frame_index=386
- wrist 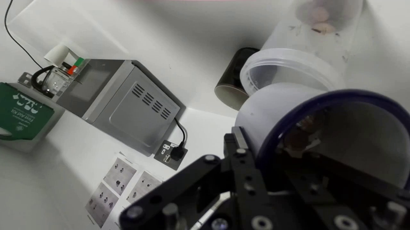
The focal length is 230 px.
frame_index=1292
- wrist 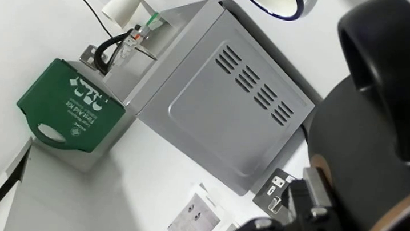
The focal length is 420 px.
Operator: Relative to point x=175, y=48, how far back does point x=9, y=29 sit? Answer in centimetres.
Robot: 75.6 cm
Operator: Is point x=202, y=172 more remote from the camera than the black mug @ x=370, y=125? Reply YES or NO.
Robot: YES
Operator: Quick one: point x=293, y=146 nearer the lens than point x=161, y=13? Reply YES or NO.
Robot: YES
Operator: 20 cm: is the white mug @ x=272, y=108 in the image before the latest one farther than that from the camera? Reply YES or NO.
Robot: NO
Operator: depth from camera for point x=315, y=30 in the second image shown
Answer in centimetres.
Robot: 53.5 cm
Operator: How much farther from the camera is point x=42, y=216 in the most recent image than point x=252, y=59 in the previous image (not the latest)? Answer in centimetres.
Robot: 77.7 cm
